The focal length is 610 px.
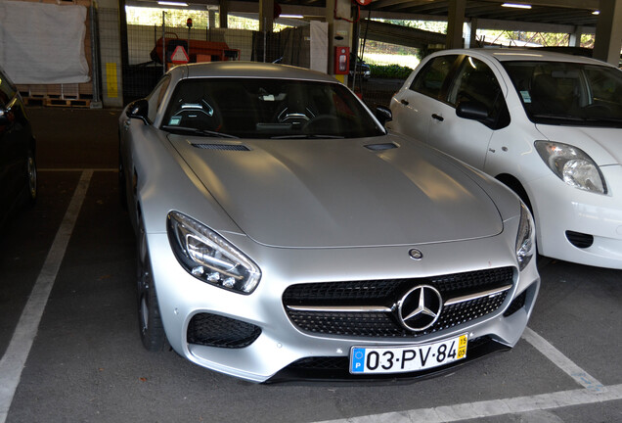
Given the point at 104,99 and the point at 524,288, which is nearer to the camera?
the point at 524,288

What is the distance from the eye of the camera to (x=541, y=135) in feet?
13.5

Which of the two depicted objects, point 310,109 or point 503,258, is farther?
point 310,109

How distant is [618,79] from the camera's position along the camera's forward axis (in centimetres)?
496

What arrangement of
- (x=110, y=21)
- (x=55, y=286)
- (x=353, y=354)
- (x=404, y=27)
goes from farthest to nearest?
(x=404, y=27)
(x=110, y=21)
(x=55, y=286)
(x=353, y=354)

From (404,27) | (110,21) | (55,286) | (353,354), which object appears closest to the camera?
(353,354)

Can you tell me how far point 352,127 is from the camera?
13.2ft

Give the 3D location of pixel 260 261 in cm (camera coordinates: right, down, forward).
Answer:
(-19, 19, 229)

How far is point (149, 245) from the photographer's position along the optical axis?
245cm

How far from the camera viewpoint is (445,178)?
321 centimetres

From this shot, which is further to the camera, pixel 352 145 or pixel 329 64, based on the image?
pixel 329 64

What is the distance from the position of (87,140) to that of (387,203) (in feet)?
22.0

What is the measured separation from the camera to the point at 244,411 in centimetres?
248

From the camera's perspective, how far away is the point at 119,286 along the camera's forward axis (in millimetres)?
3633

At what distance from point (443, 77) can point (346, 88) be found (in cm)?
150

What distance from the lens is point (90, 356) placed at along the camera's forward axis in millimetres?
2832

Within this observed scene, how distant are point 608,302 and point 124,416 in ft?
9.62

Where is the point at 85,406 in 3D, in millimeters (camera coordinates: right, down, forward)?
(-912, 790, 2449)

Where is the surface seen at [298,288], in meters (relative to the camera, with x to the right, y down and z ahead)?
(-0.05, 0.29, 2.29)

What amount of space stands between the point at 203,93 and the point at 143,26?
17.7 meters

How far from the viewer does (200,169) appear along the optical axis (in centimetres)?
299

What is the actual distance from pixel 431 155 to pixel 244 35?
12.7 metres

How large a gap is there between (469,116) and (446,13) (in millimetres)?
32357
